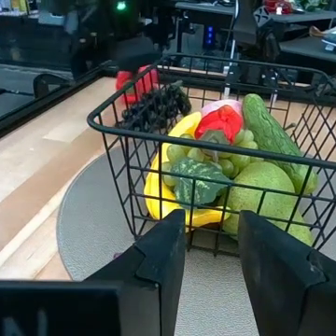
sideways offset the cucumber @ (269, 131) vs gripper
Answer in cm. Round it.
Answer:
right by 8
Along the tool's pointing axis, how far past the tip is the cucumber @ (269, 131)? Answer in cm. Round it.
Answer:
22
